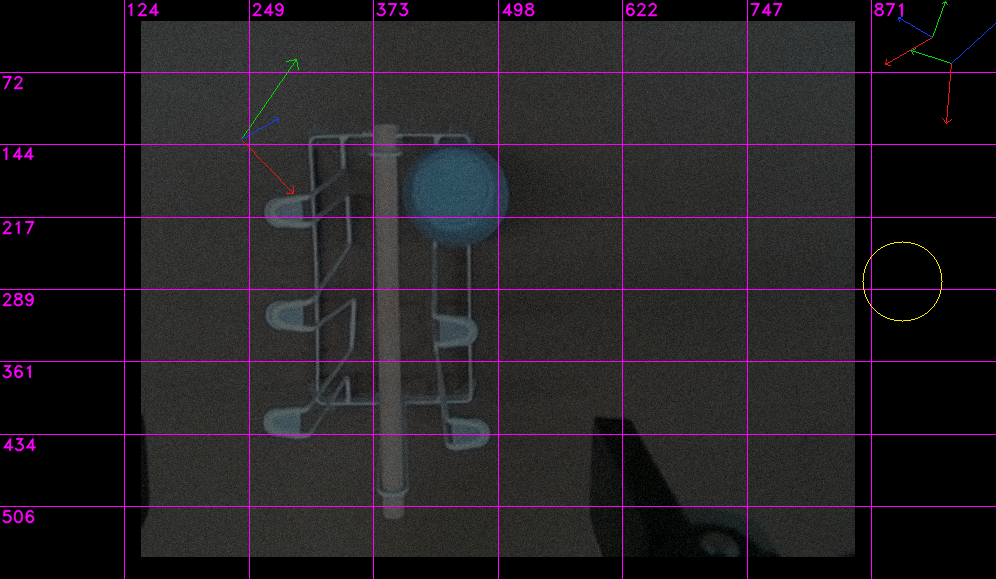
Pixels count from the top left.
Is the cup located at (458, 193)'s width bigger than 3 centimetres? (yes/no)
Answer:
yes
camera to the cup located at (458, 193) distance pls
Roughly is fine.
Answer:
47 centimetres
